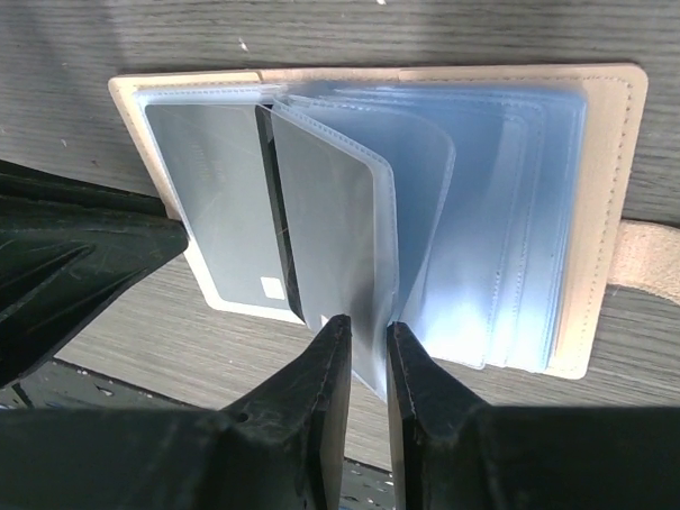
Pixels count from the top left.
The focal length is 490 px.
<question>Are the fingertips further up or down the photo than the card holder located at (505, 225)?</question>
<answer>down</answer>
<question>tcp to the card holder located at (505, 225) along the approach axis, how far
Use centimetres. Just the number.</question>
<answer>1.9</answer>
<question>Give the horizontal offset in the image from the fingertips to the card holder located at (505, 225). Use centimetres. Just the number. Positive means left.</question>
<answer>-4.1</answer>
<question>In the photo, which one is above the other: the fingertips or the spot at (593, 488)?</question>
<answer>the fingertips</answer>
